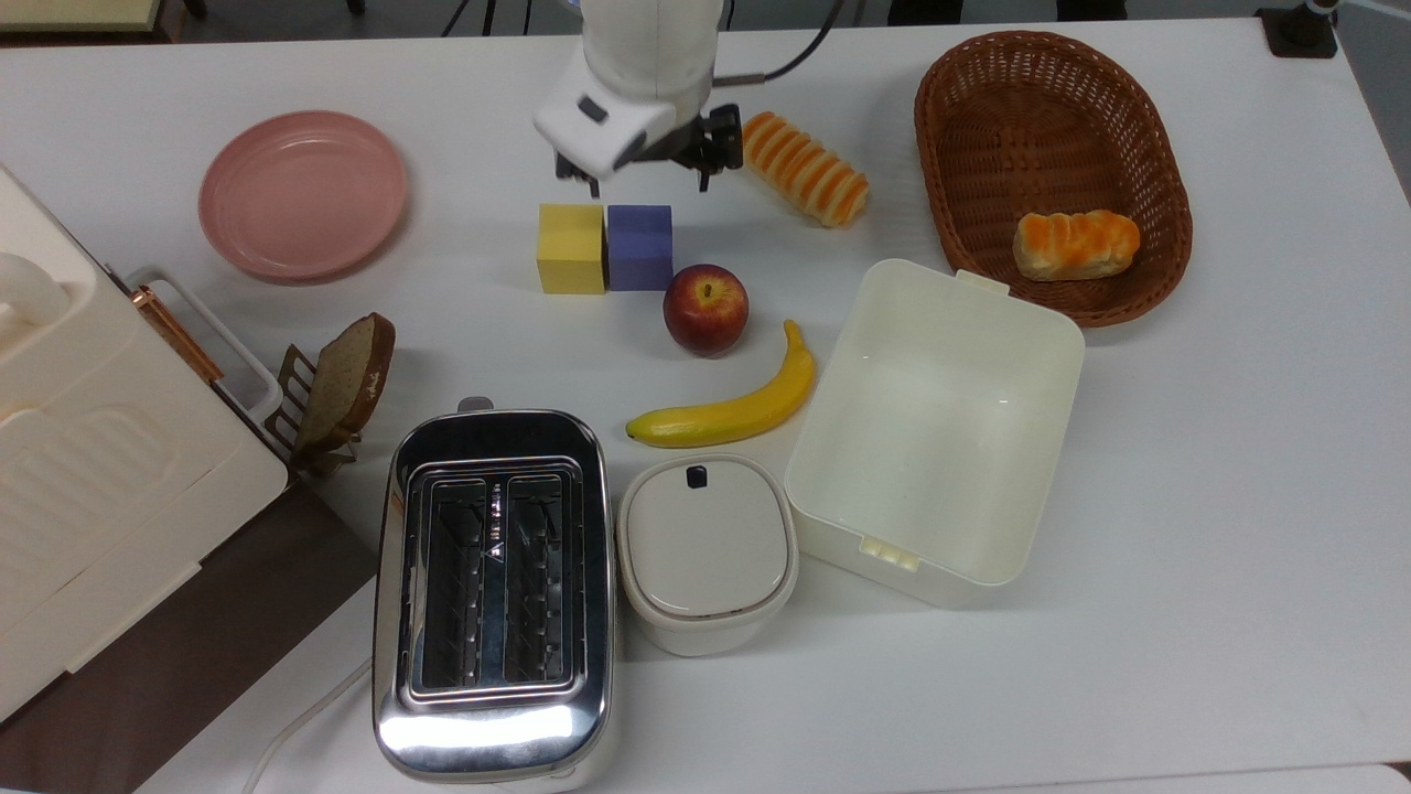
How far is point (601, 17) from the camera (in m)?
0.563
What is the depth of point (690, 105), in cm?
65.6
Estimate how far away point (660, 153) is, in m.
0.718
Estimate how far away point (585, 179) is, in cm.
79.8
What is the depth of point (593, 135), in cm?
63.8
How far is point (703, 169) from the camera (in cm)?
80.4
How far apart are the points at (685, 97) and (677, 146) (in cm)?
7.8
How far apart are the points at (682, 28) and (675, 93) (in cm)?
6.8
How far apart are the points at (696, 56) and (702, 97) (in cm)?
5.5
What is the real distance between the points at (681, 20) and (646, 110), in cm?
8.7
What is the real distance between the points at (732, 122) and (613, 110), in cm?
14.4
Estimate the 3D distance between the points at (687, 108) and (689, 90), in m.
0.022
